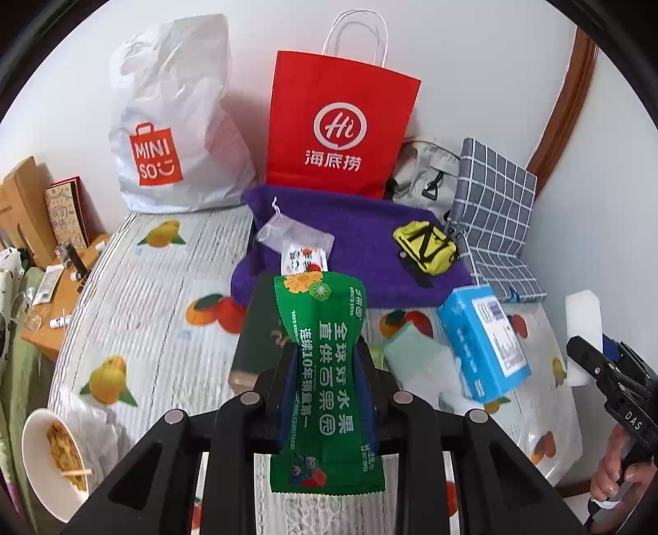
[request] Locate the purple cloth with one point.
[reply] (361,238)
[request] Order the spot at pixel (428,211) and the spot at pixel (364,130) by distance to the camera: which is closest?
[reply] The spot at pixel (364,130)
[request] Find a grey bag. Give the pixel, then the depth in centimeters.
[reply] (423,173), 44.0 centimetres
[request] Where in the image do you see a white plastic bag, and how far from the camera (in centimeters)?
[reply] (172,123), 23.0 centimetres
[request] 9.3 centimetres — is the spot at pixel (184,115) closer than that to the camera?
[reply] No
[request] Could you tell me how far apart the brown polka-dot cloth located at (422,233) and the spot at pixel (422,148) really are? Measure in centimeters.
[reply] I don't see the brown polka-dot cloth anywhere in the frame.
